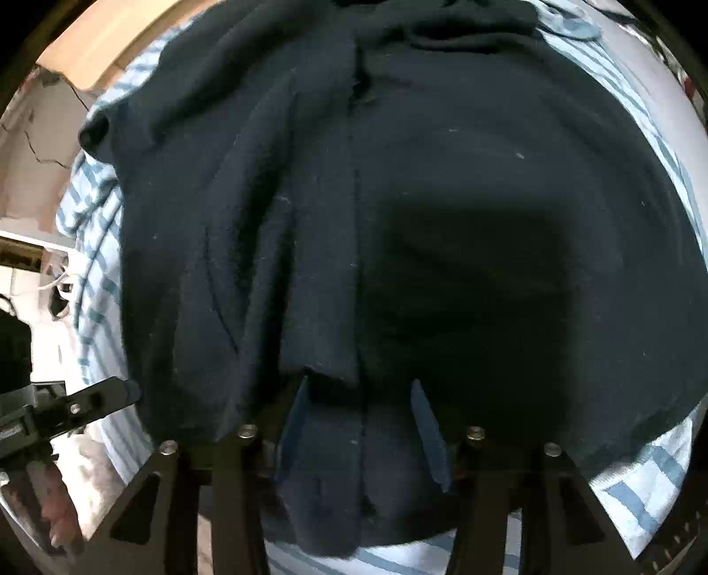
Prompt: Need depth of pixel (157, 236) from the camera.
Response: around 16.7 cm

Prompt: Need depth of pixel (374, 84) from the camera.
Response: around 14.3 cm

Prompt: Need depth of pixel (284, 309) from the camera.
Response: around 14.2 cm

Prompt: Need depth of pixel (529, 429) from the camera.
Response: around 11.5 cm

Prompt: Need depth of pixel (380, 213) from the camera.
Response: around 13.7 cm

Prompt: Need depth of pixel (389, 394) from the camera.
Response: around 13.1 cm

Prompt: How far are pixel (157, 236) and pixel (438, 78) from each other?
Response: around 23.6 cm

